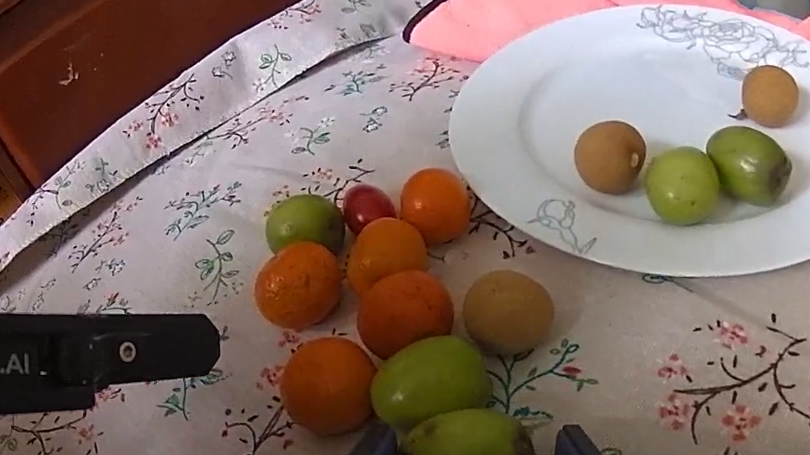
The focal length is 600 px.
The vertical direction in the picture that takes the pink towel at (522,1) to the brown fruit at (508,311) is down.
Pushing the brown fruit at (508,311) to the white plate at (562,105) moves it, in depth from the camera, farther
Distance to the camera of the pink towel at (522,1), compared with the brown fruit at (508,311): farther.
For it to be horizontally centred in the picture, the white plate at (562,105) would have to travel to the left.
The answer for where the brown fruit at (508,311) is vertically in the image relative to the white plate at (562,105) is down.
